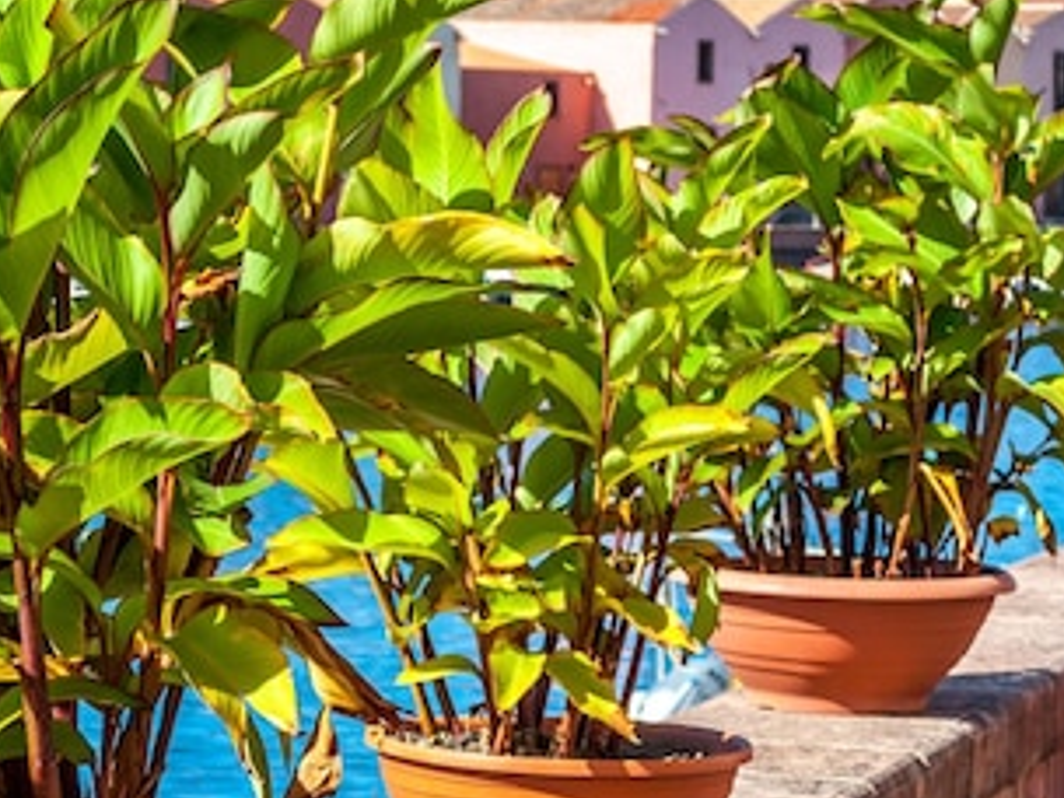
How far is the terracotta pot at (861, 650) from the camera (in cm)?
444.5
